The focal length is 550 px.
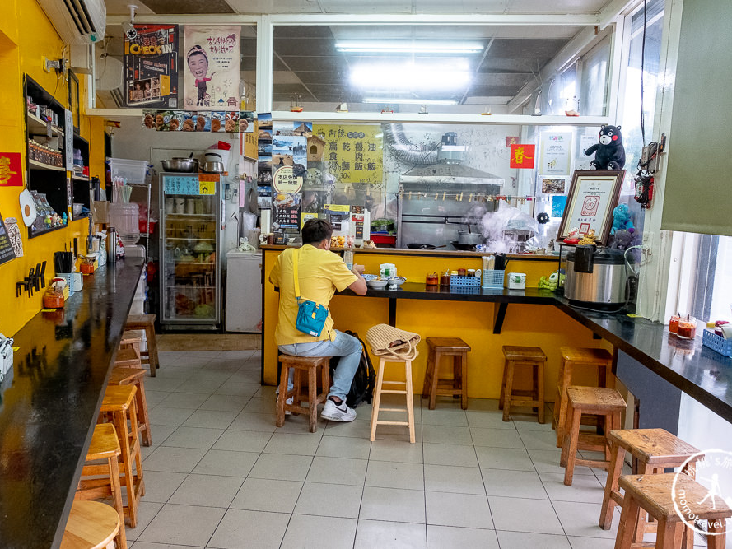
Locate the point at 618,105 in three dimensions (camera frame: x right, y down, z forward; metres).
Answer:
(1.93, -1.29, 4.22)

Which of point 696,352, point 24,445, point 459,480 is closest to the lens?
point 24,445

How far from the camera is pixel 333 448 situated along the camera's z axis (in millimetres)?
3510

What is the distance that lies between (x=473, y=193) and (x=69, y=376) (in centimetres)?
538

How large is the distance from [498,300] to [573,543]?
1760 millimetres

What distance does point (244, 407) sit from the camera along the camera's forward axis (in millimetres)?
4190

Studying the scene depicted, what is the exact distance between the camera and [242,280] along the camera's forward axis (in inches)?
252

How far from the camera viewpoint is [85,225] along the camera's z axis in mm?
4559

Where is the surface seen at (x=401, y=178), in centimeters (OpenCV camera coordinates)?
(43, -117, 667)

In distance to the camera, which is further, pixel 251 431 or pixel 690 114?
pixel 251 431

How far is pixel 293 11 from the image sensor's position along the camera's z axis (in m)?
4.39

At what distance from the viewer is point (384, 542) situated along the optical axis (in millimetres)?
2503

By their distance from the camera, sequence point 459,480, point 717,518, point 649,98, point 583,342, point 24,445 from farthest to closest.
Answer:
point 583,342
point 649,98
point 459,480
point 717,518
point 24,445

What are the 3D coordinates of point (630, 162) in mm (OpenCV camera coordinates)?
(1913, -811, 4007)

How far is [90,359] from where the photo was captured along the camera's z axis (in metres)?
2.23

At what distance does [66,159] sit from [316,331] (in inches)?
81.9

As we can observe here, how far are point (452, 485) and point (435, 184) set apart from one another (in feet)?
13.9

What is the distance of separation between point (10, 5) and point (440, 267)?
324 centimetres

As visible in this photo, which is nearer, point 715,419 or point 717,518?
point 717,518

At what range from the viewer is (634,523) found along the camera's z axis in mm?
2088

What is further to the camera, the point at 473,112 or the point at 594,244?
the point at 473,112

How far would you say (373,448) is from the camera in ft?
11.6

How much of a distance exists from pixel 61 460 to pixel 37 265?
2055mm
